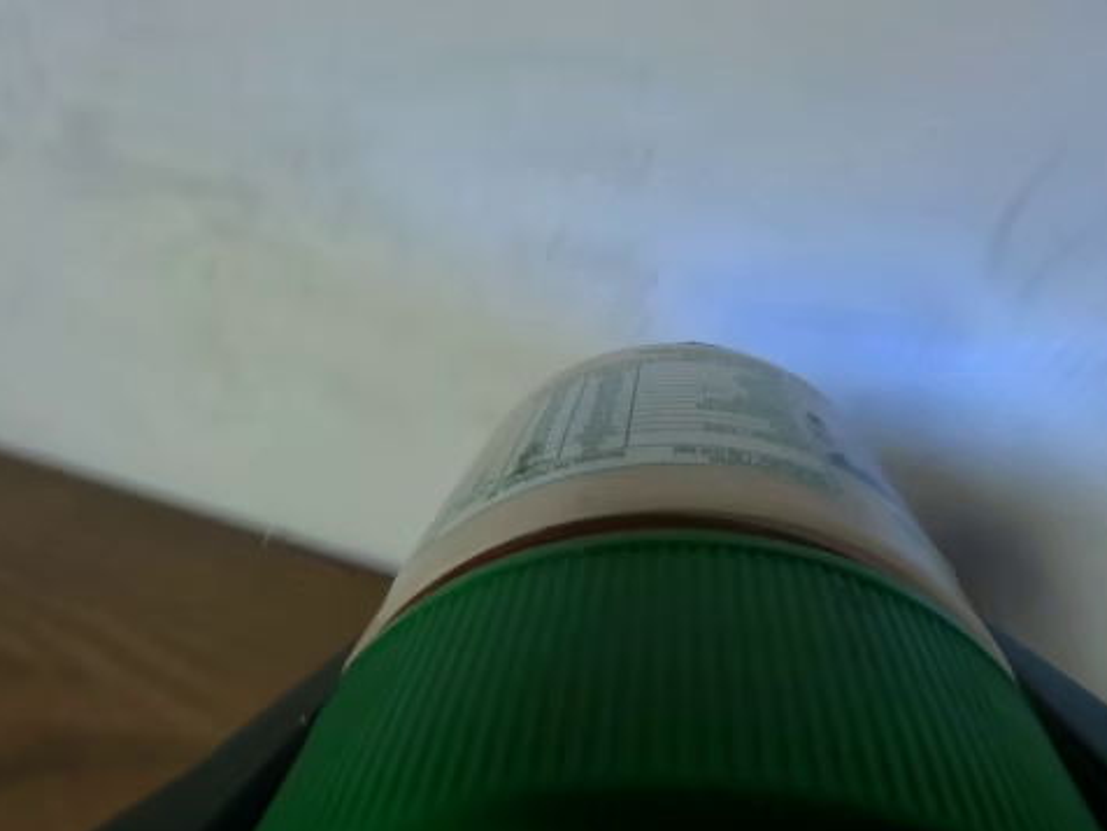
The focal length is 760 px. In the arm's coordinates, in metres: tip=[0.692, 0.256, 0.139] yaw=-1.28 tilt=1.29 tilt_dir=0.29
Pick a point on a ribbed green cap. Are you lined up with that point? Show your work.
Ribbed green cap: pixel (670, 676)
Going straight down, the gripper lands at: (649, 693)
Offset right in the image ≈ 0.001 m
Offset up in the image ≈ -0.020 m, after correcting for the viewing angle (in raw pixels, the point is above the landing spot)
Image right, in the arm's axes = (cos(yaw), sin(yaw)) = (cos(-1.28), sin(-1.28)) = (0.287, -0.958)
Image up, in the arm's axes = (-sin(yaw), cos(yaw)) = (0.958, 0.287)
Move = offset right * image right + offset up * image up = 0.001 * (0.287, -0.958) + (-0.020) * (0.958, 0.287) = (-0.019, -0.007) m
Target = tip + move = (0.692, 0.256) + (-0.019, -0.007) = (0.673, 0.249) m
Distance to move = sqrt((-0.019)^2 + (-0.007)^2) = 0.02025 m
Lined up (within 0.02 m)? 0.02025 >= 0.02, so no
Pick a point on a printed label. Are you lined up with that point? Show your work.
Printed label: pixel (659, 431)
Going straight down, the gripper lands at: (649, 693)
Offset right in the image ≈ 0.000 m
Offset up in the image ≈ 0.015 m
Image right, in the arm's axes = (cos(yaw), sin(yaw)) = (cos(-1.28), sin(-1.28)) = (0.287, -0.958)
Image up, in the arm's axes = (-sin(yaw), cos(yaw)) = (0.958, 0.287)
Move = offset right * image right + offset up * image up = 0.000 * (0.287, -0.958) + 0.015 * (0.958, 0.287) = (0.014, 0.004) m
Target = tip + move = (0.692, 0.256) + (0.014, 0.004) = (0.706, 0.260) m
Distance to move = sqrt(0.014^2 + 0.004^2) = 0.015 m
Lined up (within 0.02 m)? 0.015 < 0.02, so yes
